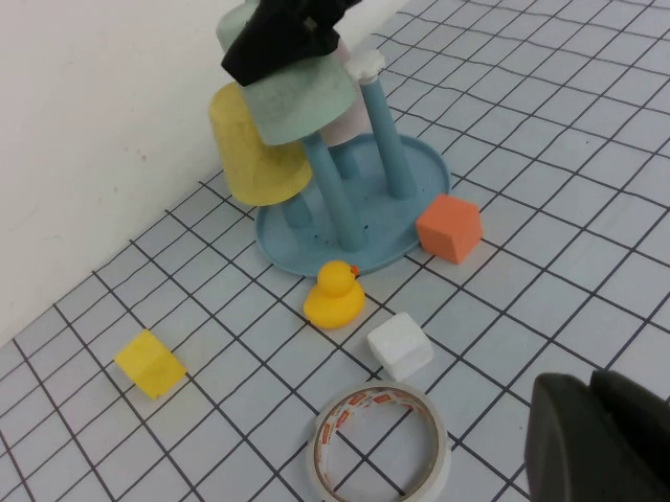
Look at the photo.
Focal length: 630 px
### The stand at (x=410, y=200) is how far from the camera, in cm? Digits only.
57.4

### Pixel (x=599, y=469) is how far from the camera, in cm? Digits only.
8.0

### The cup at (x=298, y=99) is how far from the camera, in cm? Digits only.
43.0

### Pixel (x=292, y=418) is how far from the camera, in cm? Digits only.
46.0

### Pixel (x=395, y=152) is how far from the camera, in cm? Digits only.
54.8

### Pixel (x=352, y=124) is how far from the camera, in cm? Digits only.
59.8

